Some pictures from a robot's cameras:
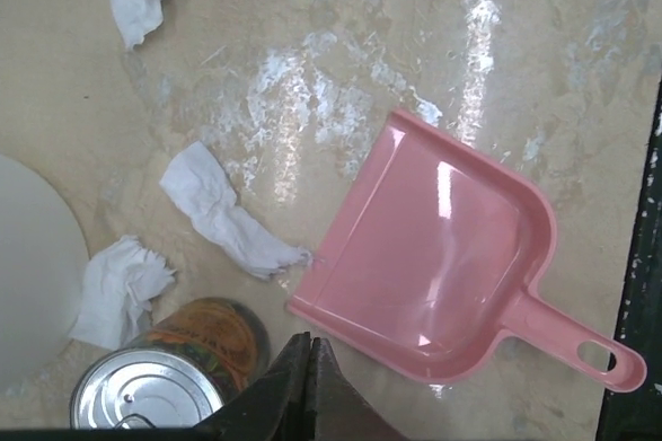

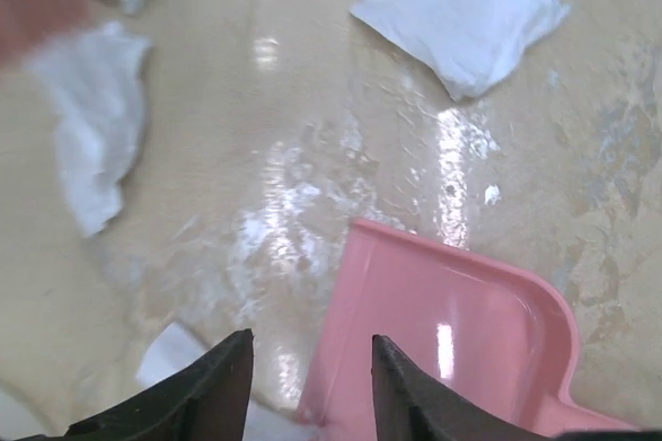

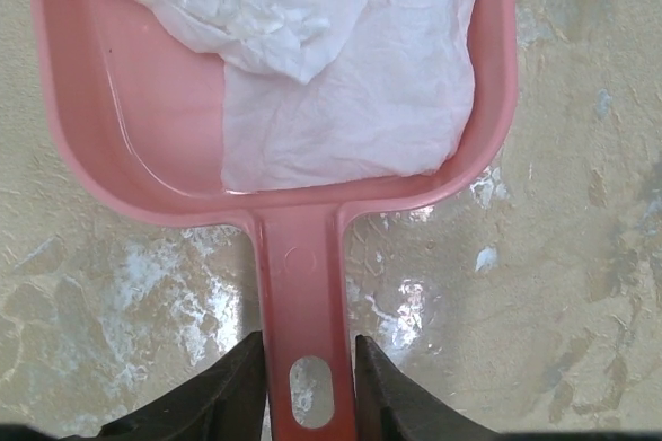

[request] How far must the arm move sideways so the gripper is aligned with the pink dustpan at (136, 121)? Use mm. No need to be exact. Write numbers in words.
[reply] left: fifty-nine millimetres
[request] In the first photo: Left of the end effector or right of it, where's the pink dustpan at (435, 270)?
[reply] right
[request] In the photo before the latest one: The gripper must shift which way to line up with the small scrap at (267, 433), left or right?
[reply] left
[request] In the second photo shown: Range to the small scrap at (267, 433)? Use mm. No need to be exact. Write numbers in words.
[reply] two hundred forty-seven millimetres
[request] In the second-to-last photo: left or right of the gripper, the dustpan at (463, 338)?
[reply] right
